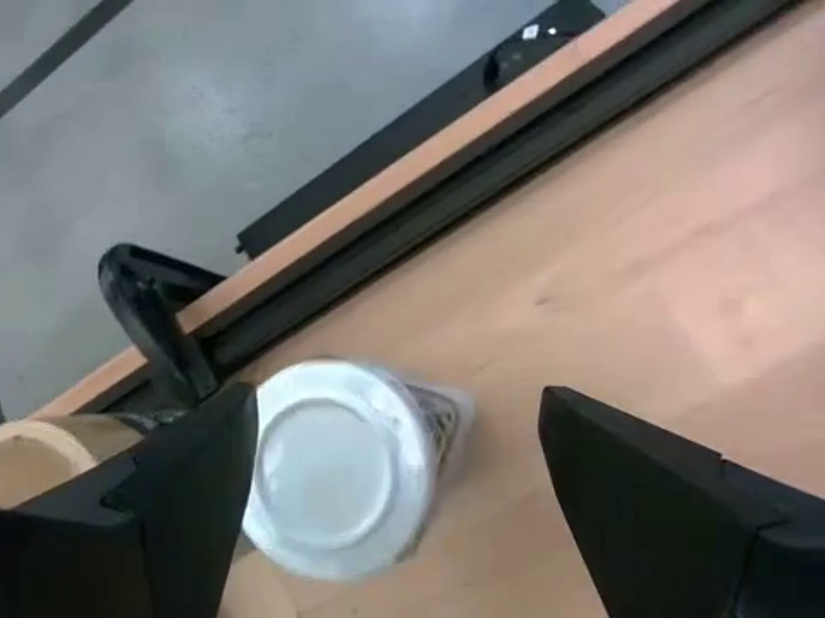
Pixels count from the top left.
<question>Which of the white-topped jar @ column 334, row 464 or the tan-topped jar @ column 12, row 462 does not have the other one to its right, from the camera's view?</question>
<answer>the white-topped jar</answer>
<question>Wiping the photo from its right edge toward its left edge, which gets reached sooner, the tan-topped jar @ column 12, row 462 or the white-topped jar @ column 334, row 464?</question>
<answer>the white-topped jar</answer>
